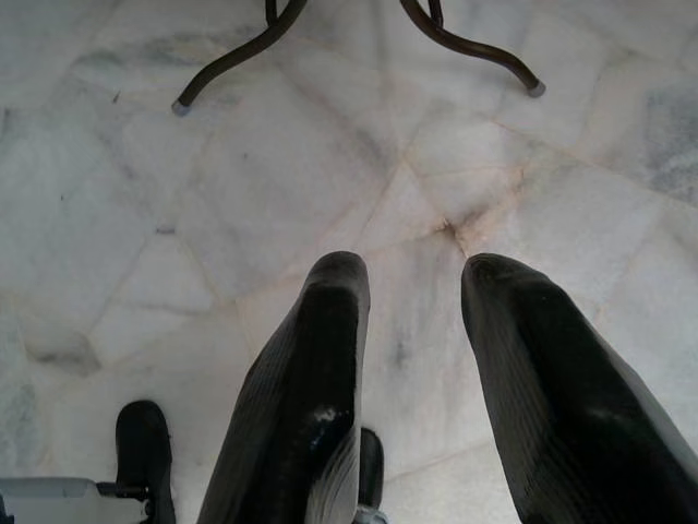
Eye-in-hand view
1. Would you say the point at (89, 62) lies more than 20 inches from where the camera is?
yes
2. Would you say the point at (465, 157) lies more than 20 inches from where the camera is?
yes
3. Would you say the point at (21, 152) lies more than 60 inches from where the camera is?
no
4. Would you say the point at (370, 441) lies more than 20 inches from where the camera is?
yes
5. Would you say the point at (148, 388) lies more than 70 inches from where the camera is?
no
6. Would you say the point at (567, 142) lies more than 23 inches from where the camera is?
yes
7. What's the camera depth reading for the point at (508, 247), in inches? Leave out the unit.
28.1
